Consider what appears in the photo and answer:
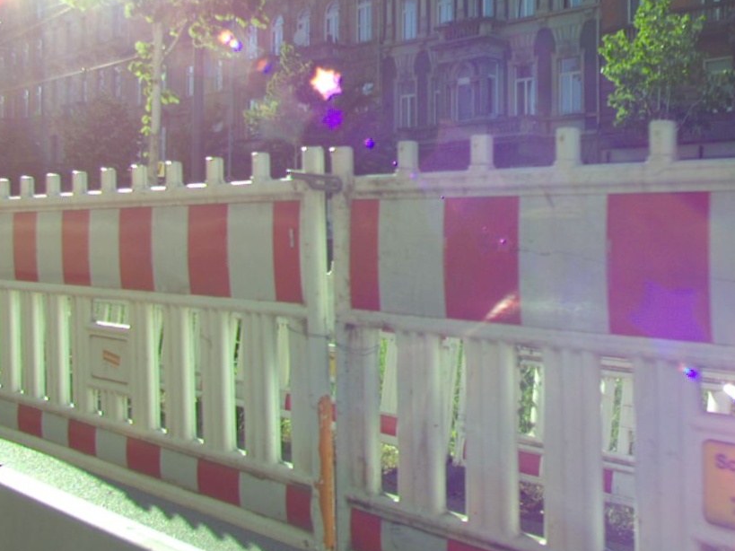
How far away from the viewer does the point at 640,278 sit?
1389 cm

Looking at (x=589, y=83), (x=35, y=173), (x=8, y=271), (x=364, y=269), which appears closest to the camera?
(x=8, y=271)

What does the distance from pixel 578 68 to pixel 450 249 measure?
346 inches

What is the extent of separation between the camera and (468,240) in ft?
123

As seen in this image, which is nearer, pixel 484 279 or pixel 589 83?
pixel 484 279

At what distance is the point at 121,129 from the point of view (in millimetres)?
29706

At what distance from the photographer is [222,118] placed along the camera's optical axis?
50.3 metres

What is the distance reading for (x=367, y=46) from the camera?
137ft

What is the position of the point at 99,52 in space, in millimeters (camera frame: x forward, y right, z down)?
(60890, -17735, -14572)

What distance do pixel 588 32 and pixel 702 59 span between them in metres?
19.1

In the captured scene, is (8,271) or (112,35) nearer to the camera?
(8,271)

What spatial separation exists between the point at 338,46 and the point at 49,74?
27.2m

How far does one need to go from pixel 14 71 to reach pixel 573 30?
52.3m

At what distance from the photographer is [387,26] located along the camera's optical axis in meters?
40.6

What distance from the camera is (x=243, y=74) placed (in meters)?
47.0

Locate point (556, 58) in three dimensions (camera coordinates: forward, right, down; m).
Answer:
(33.60, 7.36, -8.15)

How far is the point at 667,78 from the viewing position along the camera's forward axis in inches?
573

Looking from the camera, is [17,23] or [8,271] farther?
[17,23]

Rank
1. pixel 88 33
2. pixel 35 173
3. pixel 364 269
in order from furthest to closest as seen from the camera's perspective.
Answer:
pixel 88 33
pixel 35 173
pixel 364 269

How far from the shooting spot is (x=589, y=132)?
107 feet

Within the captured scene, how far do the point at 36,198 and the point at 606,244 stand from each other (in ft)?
128

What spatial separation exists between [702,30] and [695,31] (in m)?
0.10

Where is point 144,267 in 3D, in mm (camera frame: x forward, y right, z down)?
(24811, -5901, -246)
